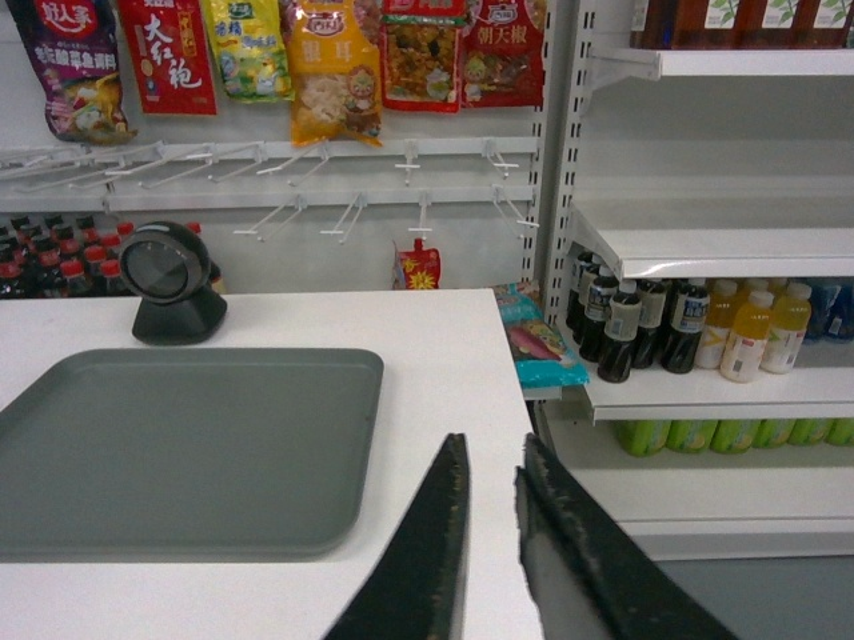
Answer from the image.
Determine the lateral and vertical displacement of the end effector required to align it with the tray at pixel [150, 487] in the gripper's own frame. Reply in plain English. To center the tray at pixel [150, 487] on the tool axis, the gripper moves 245 mm left and 258 mm down.
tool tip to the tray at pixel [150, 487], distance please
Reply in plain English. The fingertips are 423 mm from the tray at pixel [150, 487].
